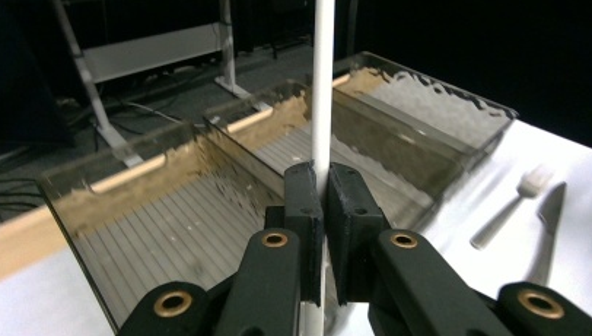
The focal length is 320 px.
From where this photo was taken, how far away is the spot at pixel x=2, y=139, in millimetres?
About 1272 mm.

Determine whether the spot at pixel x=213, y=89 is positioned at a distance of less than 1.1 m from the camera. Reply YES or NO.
NO

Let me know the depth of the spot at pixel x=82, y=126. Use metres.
Maybe 1.594 m.

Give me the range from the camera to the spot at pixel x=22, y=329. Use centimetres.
Approximately 25.6 cm.

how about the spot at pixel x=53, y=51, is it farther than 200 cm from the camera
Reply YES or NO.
NO

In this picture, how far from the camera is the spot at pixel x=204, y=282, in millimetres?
292 mm from the camera.

